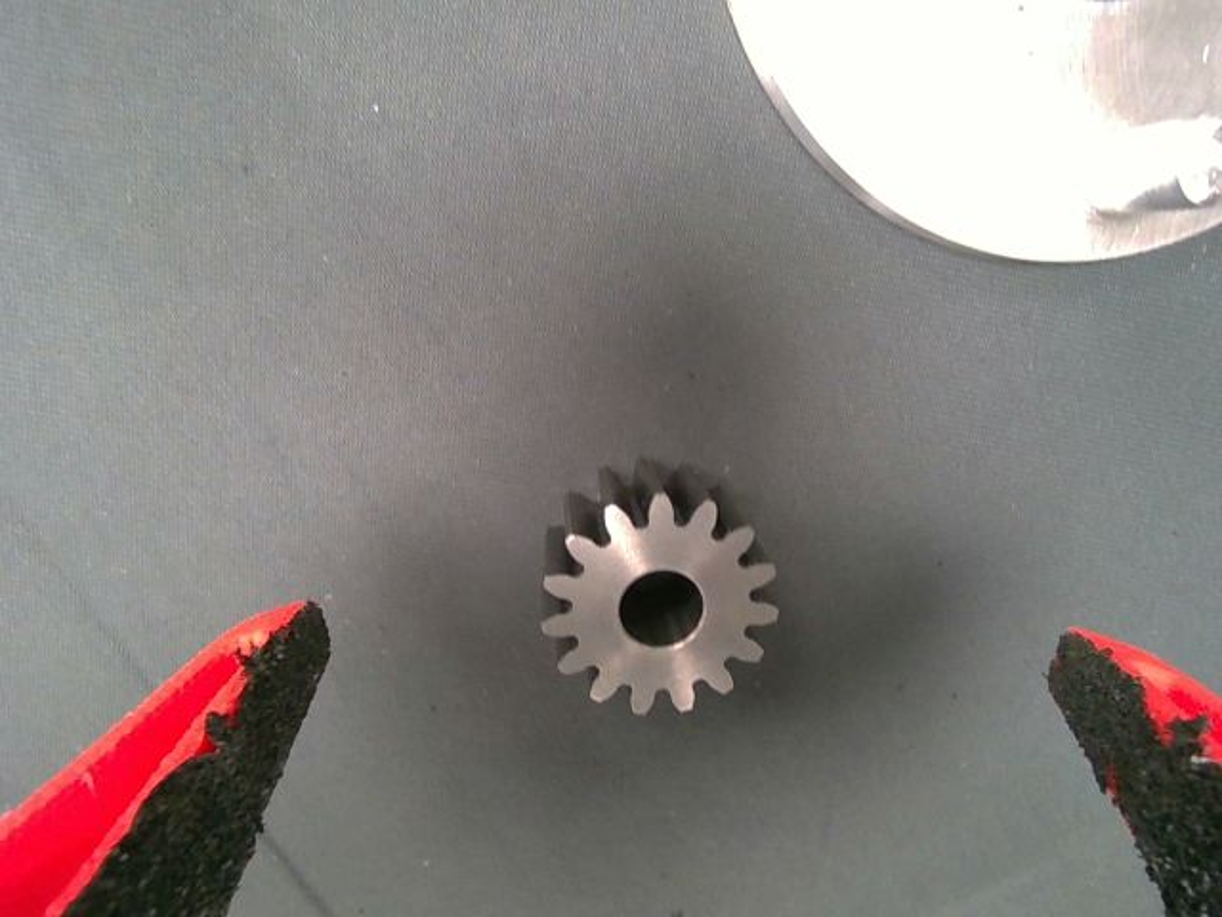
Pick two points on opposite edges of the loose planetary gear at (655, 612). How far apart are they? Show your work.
Physical size ≈ 4.2 cm
Opposite edges: (630, 693), (698, 478)
Size in the image = √((698 - 630)² + (693 - 478)²) = 225 px
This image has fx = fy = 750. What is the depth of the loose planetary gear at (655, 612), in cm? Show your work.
Distance = focal length · physical size / size in the image = 750 · 4.2 / 225 = 14.0 cm
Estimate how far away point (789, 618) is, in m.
0.15
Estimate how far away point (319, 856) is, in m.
0.16
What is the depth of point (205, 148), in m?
0.12
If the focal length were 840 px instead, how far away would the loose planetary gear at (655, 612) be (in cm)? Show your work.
Distance = focal length · physical size / size in the image = 840 · 4.2 / 225 = 15.7 cm
